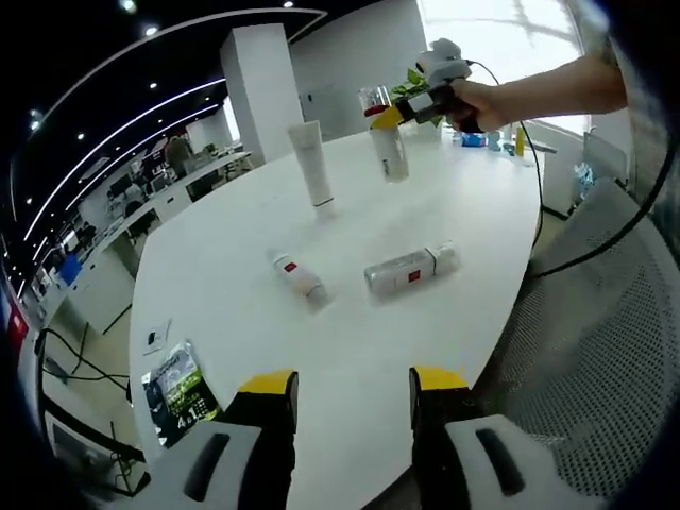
How distant is the white tube at 312,162 from the small white bottle at 299,276?
[A] 0.307 meters [B] 0.140 meters [C] 0.207 meters [D] 0.455 meters
[C] 0.207 meters
Which one is less deep in the scene, the white tube at 312,162 or the dark green packet at 175,381?
[A] the dark green packet [B] the white tube
[A] the dark green packet
Is the distance from the camera to the spot at 192,337 smaller than the distance from the camera to the spot at 252,392?
[A] No [B] Yes
[A] No
What is the distance between the camera and the spot at 524,316?
[A] 0.055 meters [B] 0.191 meters [C] 0.103 meters [D] 0.030 meters
[B] 0.191 meters
From where this photo was taken, how far away is the small white bottle at 299,276?
[A] 0.266 meters [B] 0.559 meters
[A] 0.266 meters
